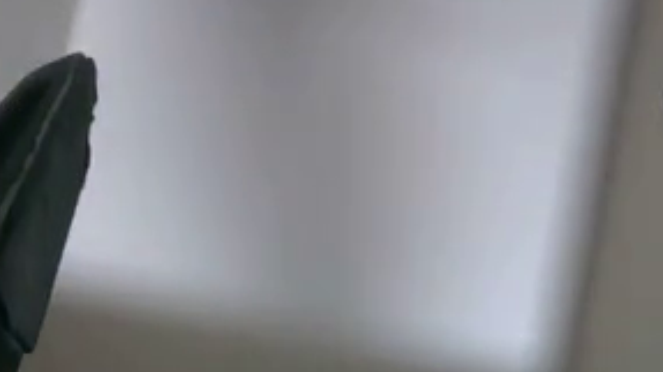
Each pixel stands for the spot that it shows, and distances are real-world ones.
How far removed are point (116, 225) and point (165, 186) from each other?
0.04 metres

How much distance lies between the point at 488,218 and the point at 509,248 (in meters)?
0.02

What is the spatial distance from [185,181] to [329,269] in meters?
0.11

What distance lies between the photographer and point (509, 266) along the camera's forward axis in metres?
0.49

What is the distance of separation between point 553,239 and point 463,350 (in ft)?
0.30

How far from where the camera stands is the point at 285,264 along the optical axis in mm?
491

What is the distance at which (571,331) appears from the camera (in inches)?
18.65

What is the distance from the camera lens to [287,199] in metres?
0.49

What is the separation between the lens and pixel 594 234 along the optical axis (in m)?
0.45

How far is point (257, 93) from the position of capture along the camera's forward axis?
0.48 meters

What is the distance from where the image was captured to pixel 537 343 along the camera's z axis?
19.33 inches

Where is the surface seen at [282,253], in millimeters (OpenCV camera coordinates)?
(-31, 42, 491)

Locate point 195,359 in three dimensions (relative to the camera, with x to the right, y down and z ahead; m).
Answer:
(-0.087, 0.109, 0.497)

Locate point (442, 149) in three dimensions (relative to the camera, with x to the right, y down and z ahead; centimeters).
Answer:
(7.1, -2.5, 48.6)

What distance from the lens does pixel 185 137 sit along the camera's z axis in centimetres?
48.3

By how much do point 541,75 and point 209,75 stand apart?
0.21m

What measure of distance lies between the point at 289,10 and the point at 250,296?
0.18 meters

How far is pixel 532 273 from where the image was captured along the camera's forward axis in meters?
0.49
